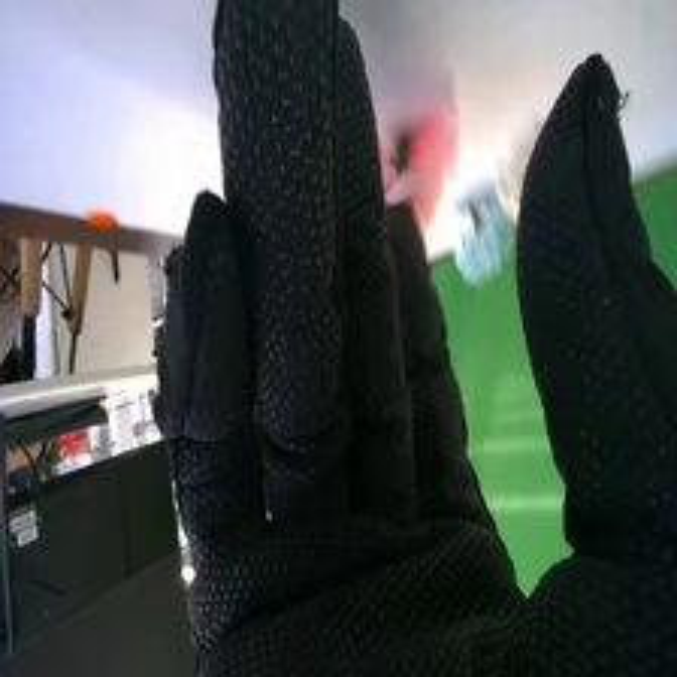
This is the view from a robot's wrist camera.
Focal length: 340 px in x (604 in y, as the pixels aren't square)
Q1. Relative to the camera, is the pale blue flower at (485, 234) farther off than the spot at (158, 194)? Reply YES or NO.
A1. YES

